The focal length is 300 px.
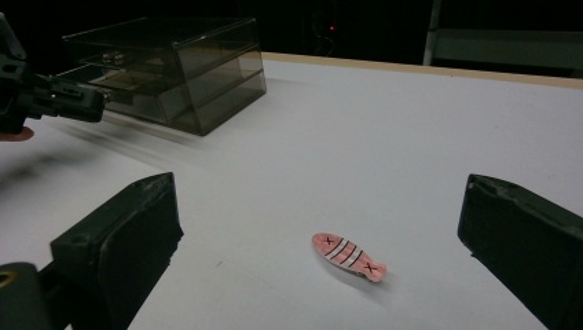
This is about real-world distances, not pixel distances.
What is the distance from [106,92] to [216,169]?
24.1 cm

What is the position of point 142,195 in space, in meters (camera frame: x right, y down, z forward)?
(-0.036, 0.008, 0.072)

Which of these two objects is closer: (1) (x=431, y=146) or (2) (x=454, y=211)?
(2) (x=454, y=211)

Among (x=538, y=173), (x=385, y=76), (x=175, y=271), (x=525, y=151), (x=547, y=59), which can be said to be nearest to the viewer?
(x=175, y=271)

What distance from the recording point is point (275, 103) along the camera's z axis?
400mm

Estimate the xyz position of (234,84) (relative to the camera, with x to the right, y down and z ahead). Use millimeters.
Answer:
(-70, -99, 368)

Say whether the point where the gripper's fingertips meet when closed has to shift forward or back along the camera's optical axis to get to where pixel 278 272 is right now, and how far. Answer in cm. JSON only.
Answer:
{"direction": "forward", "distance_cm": 8.0}

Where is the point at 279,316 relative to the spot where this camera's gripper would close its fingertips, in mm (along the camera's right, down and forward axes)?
(-15, 80, 57)

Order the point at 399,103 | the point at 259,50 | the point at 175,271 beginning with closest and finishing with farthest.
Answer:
the point at 175,271
the point at 399,103
the point at 259,50

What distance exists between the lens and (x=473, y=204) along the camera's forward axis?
0.265 ft

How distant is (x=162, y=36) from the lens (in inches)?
13.94

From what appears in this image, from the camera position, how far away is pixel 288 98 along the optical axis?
0.410 m

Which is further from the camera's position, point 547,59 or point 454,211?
point 547,59

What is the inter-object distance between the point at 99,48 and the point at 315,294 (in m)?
0.378

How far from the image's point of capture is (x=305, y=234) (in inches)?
8.48

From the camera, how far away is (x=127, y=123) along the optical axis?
1.334 ft

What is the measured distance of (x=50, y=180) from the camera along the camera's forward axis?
0.312m

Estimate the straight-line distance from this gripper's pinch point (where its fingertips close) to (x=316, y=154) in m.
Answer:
0.183

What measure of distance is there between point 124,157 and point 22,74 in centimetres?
11.4

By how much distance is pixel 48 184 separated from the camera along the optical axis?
0.306m

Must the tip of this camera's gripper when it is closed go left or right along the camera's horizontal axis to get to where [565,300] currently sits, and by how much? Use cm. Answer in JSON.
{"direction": "right", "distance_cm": 4.8}

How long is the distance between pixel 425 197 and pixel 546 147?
0.131 meters

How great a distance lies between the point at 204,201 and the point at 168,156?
98 millimetres

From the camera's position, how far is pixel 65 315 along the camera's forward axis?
57 mm

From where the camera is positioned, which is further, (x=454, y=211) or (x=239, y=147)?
(x=239, y=147)

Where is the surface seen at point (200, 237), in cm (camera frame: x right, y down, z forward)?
(-6.9, 5.5, 22.5)

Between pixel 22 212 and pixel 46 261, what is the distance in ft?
0.290
